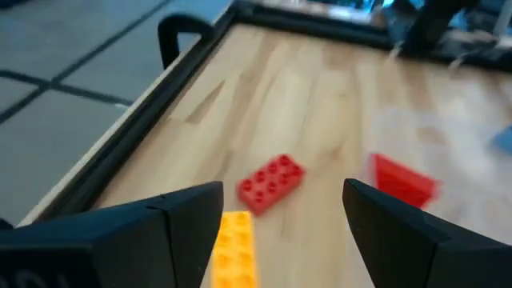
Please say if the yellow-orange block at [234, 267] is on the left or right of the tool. Left.
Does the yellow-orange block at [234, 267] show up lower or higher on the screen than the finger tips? Lower.
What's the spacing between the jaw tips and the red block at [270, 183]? Approximately 13 centimeters.
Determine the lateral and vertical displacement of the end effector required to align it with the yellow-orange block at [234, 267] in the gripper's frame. 3 centimeters left and 9 centimeters down.
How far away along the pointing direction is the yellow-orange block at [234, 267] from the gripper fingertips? Approximately 5 centimeters.
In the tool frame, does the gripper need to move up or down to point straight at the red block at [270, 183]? Down.
